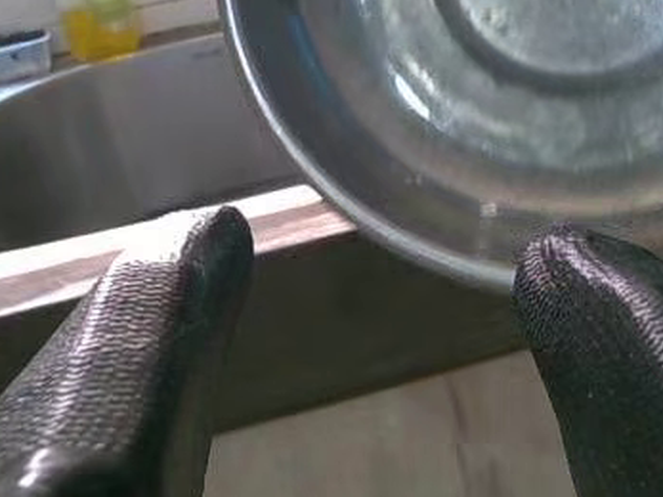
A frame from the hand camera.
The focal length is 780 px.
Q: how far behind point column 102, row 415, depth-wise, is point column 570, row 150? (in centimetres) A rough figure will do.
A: 12
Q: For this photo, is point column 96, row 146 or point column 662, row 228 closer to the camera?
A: point column 662, row 228
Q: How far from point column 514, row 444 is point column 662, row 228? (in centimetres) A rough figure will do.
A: 27
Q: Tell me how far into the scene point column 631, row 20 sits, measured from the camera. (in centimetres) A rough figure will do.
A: 18
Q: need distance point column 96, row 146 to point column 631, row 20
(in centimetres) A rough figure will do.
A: 67
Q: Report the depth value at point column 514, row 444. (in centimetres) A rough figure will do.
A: 41
